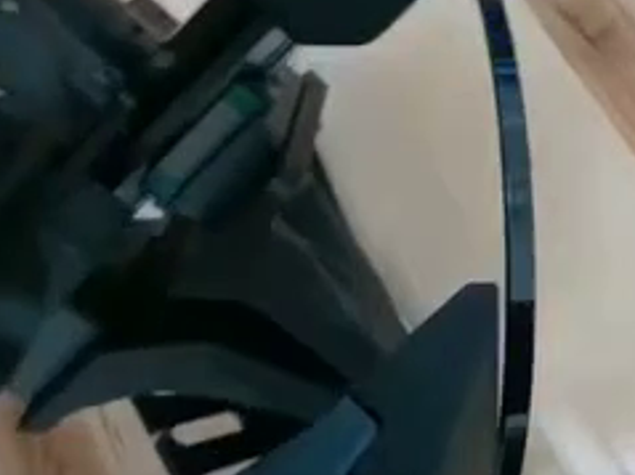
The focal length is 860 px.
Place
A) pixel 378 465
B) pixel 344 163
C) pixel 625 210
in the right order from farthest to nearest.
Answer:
pixel 344 163 > pixel 625 210 > pixel 378 465

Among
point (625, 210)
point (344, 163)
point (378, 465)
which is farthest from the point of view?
point (344, 163)

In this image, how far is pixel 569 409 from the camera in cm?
20.9

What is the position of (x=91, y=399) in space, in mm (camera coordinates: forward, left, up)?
(176, 40, -30)

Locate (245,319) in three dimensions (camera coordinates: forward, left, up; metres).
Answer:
(0.177, 0.013, -0.016)

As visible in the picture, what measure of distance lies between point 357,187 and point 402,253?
0.078ft

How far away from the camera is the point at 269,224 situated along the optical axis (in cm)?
18.0

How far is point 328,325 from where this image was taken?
7.23 inches

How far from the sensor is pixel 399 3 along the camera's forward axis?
12.1 cm

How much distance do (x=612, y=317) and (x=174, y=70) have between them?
11.9 cm

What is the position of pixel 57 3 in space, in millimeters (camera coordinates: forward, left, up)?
(147, 40, 37)

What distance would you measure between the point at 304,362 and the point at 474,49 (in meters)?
0.10

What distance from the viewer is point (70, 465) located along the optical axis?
29.6cm

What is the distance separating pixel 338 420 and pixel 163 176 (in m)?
0.09

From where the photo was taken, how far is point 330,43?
0.12 meters

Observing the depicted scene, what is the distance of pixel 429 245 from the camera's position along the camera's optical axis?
0.23 m

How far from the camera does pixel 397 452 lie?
6.5 centimetres

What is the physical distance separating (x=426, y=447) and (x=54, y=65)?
0.316 feet

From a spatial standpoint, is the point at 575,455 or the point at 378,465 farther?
the point at 575,455

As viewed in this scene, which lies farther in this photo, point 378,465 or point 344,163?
point 344,163

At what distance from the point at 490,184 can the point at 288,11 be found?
0.374ft

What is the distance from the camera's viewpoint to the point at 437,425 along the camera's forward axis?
0.07 m

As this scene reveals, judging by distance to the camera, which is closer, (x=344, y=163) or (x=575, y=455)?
(x=575, y=455)
